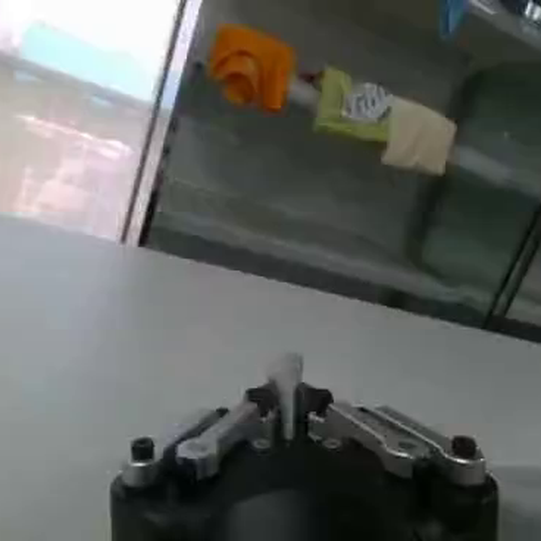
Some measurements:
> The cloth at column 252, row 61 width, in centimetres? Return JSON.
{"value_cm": 17.5}
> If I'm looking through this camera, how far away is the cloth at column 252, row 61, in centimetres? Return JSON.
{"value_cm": 101.9}
